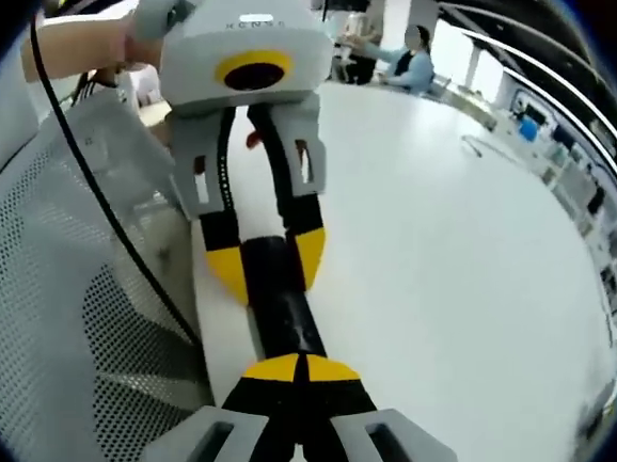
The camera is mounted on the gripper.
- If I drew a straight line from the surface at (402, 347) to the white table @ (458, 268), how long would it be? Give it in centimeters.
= 10.9
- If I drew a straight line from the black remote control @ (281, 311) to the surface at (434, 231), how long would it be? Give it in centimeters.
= 18.6
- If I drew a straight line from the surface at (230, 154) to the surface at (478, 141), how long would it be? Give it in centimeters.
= 72.6
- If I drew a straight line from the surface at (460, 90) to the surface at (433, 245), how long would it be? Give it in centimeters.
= 276.5
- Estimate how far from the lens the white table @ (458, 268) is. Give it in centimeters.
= 19.1
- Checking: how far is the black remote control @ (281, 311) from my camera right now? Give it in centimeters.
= 13.0
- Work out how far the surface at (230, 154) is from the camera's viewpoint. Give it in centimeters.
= 27.2
